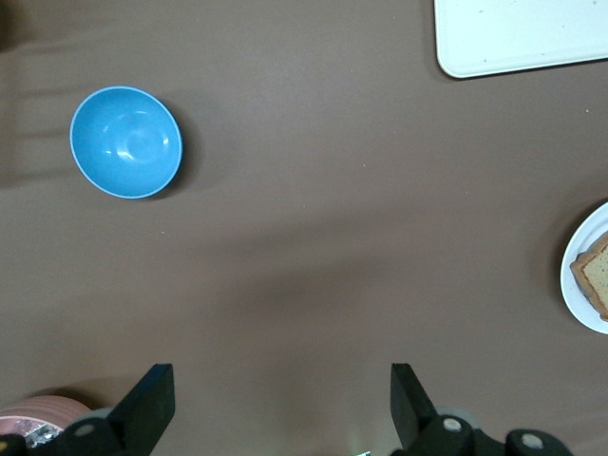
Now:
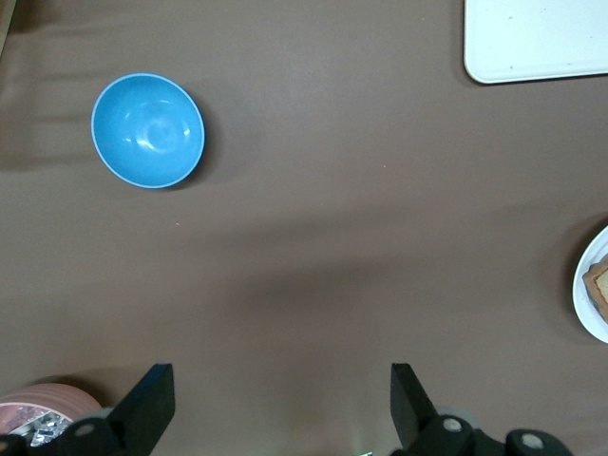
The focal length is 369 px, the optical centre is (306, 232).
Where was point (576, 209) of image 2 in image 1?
[560, 199]
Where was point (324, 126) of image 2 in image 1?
[301, 129]
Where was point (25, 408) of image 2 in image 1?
[22, 422]
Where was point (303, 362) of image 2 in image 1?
[295, 364]
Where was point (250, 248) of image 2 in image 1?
[235, 253]
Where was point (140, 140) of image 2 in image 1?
[120, 151]
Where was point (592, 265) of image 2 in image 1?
[579, 254]
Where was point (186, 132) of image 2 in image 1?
[165, 141]
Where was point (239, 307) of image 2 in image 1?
[228, 312]
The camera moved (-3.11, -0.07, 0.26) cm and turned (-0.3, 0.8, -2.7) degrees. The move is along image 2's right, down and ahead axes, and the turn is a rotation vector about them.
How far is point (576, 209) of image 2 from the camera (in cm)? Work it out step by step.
Same point in image 1: (560, 199)
Lens distortion: small
Corrected for the turn = (560, 199) rotated by (0.3, -0.8, 2.7) degrees = (554, 209)
Shift in x = 554 - 576 = -22 px
Pixels from centre = 554 - 306 = 248 px
Depth = (focal length * move right - pixels from centre * move ahead) / shift = (369 * (-3.11) - 248 * 0.26) / (-22) = (-1147.59 - 64.48) / (-22) = -1212.07 / (-22) = 55.1 cm
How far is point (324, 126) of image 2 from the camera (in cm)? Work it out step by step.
Same point in image 1: (301, 129)
Lens distortion: small
Corrected for the turn = (301, 129) rotated by (0.3, -0.8, 2.7) degrees = (301, 127)
Shift in x = 301 - 324 = -23 px
Pixels from centre = 301 - 306 = -5 px
Depth = (focal length * move right - pixels from centre * move ahead) / shift = (369 * (-3.11) - (-5) * 0.26) / (-23) = (-1147.59 - (-1.3)) / (-23) = -1146.29 / (-23) = 49.8 cm
